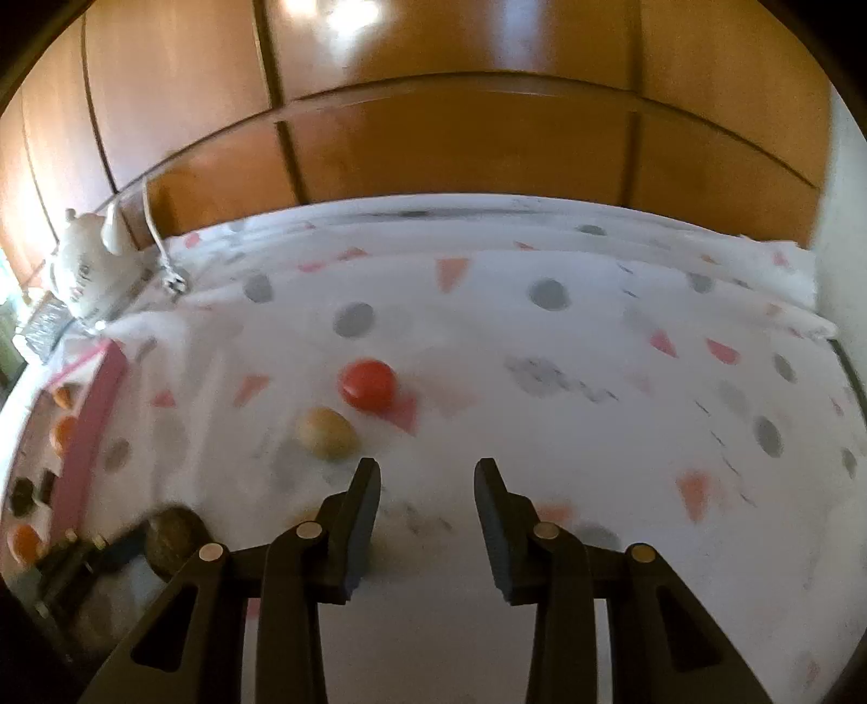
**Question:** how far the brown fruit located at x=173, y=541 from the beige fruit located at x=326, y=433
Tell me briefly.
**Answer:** Roughly 0.101 m in a straight line.

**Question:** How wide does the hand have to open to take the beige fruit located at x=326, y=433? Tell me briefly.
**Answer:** Best guess: 0.031 m.

